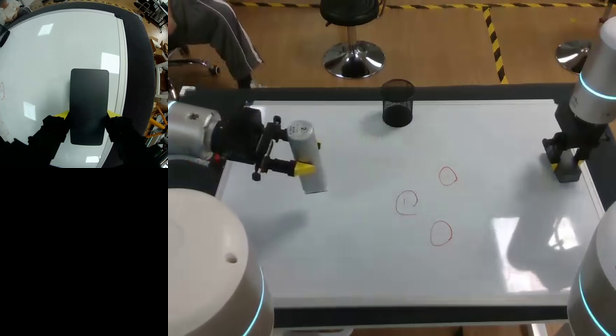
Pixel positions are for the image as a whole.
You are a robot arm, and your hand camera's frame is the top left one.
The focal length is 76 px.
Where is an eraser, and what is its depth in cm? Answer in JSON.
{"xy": [88, 98], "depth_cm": 8.8}
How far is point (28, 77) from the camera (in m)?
0.130
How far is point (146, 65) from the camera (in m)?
0.136
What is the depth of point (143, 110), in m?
0.131
